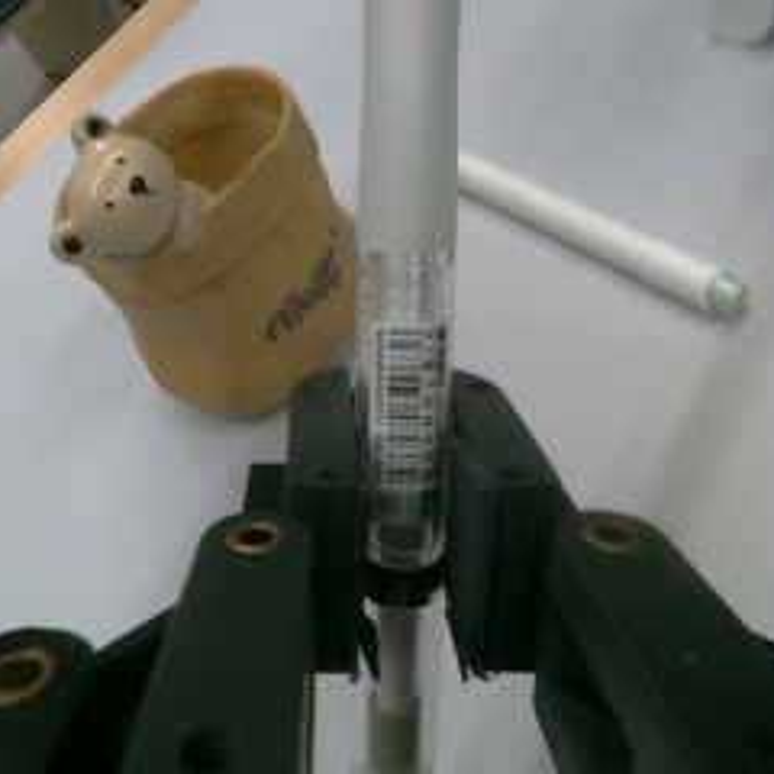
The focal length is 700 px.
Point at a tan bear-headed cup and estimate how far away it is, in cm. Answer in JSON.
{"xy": [237, 291], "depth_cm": 19.4}
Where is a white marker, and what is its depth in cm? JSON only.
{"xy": [659, 266], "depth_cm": 20.2}
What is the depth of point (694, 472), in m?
0.177
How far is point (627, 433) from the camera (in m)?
0.189
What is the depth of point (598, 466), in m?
0.187
